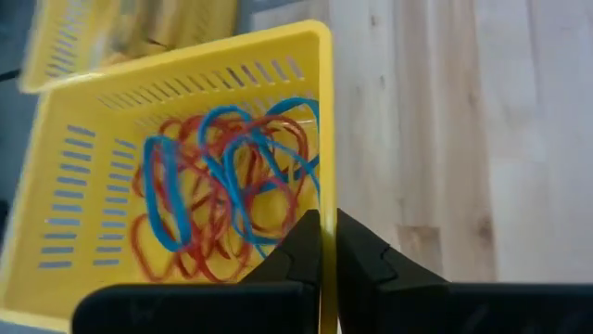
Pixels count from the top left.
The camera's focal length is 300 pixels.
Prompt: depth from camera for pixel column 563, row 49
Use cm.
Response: approx. 27 centimeters

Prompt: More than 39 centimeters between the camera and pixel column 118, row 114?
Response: no

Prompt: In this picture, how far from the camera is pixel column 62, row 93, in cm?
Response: approx. 16 centimeters

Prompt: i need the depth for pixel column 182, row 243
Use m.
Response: approx. 0.16 meters

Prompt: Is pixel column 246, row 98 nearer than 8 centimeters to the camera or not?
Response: no

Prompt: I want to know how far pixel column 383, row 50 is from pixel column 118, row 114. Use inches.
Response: approx. 11 inches

